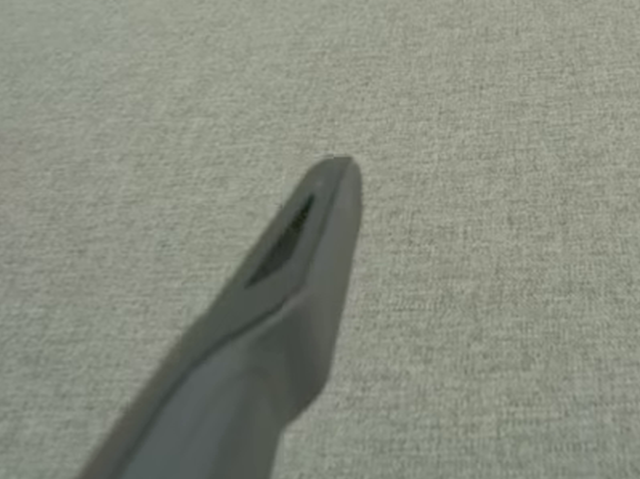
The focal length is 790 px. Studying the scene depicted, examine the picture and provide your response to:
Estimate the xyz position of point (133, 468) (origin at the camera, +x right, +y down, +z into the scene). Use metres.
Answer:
(-0.015, 0.019, 0.074)

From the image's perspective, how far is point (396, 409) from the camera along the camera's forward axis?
0.612 feet

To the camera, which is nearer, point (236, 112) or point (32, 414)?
point (32, 414)

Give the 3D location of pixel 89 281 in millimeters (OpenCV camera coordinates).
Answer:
(-63, 10, 241)

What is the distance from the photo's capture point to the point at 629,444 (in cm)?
16.4

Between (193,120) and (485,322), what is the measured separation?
137 millimetres

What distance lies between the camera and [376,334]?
7.91 inches

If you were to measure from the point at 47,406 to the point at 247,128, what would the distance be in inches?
4.04

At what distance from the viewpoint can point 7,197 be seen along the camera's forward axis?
280 millimetres

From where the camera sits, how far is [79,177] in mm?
277

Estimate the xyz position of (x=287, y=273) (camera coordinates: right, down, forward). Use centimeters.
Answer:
(-0.3, 0.4, 9.1)

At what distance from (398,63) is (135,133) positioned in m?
0.093

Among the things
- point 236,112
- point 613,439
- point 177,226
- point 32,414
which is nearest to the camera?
point 613,439

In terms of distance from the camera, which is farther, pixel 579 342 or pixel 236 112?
pixel 236 112

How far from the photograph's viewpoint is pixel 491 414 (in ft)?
0.586

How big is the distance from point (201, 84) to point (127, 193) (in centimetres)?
5.7

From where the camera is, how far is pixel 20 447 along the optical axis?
8.30 inches

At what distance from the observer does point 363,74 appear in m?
0.278

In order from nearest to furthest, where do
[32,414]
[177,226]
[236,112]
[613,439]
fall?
[613,439] < [32,414] < [177,226] < [236,112]

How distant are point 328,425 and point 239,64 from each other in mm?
160

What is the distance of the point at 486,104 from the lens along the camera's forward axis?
24.8cm

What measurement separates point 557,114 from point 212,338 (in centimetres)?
17.9
